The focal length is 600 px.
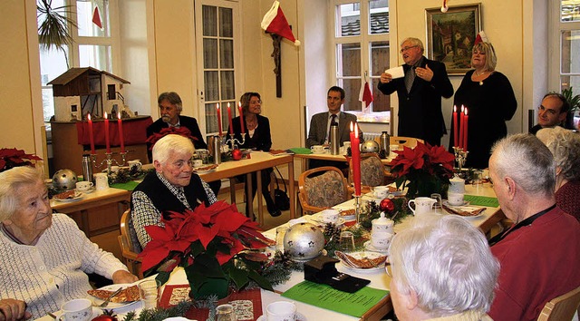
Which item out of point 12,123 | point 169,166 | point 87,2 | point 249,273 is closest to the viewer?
point 249,273

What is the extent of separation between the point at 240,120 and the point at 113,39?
206 centimetres

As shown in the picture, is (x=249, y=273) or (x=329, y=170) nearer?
(x=249, y=273)

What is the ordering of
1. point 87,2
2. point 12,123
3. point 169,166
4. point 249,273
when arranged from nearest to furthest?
point 249,273
point 169,166
point 12,123
point 87,2

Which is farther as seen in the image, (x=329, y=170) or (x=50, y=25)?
(x=50, y=25)

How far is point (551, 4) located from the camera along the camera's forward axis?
6.19 m

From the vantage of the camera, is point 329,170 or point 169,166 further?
point 329,170

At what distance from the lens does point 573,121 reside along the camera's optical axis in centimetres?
586

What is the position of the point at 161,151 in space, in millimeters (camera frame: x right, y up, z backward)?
(-694, 47, -3229)

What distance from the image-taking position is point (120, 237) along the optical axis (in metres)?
3.20

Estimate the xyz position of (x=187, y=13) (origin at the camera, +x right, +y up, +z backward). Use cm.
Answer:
(-123, 176, -712)

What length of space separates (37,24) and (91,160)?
6.95 feet

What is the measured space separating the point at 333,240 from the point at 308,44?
17.3 ft

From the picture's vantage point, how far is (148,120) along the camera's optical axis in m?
6.61

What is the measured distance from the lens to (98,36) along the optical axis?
22.8ft

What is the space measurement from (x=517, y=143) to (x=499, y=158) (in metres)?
0.08

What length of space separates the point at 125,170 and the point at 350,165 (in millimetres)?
1766

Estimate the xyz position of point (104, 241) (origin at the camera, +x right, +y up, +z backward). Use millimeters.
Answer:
(-1781, -780, -5730)

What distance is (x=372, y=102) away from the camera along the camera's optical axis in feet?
25.6

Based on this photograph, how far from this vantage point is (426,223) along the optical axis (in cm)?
151

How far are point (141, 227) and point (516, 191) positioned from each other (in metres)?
1.81

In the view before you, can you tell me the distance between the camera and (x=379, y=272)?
2.47 metres

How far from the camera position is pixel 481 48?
5801mm
